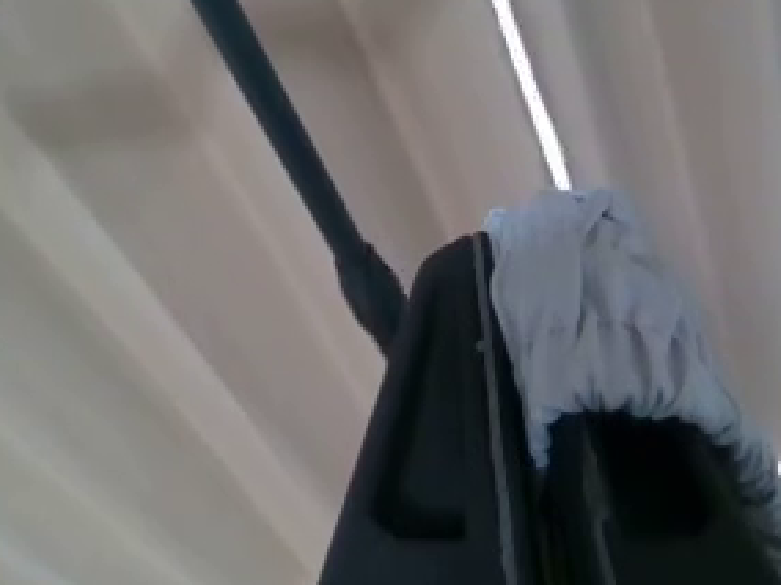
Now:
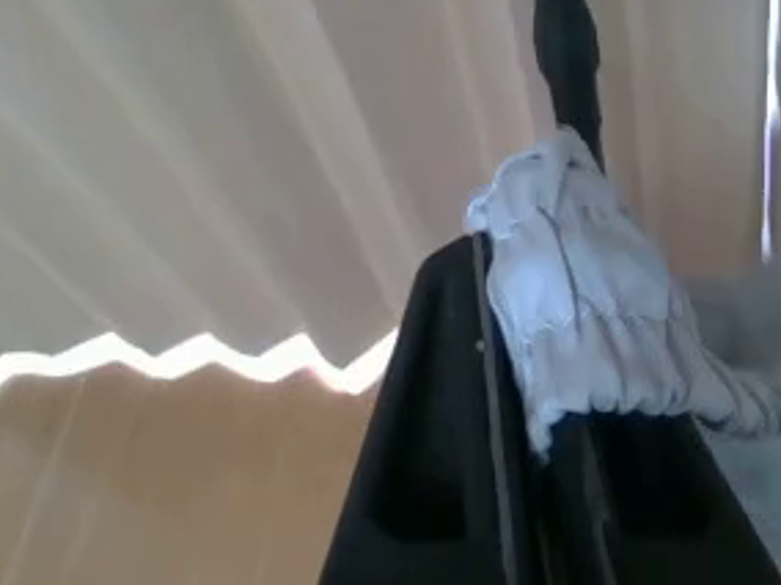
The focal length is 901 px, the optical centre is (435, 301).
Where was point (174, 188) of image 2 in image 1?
[60, 503]
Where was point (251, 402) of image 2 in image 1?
out of view
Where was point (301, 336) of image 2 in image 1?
out of view
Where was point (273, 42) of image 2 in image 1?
[132, 344]
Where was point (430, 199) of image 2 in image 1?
[318, 452]
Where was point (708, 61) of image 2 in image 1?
hidden
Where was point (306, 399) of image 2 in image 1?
out of view
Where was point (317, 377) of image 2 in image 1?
out of view
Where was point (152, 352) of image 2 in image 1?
out of view
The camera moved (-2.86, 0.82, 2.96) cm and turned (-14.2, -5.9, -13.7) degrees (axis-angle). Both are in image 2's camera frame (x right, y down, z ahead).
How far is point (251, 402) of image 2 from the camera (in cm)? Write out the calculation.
Match in image 1: out of view, so can't triangulate
Depth by eye ≈ 137.2 cm
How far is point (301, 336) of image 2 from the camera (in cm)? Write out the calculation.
Match in image 1: out of view, so can't triangulate
Depth by eye ≈ 129.0 cm
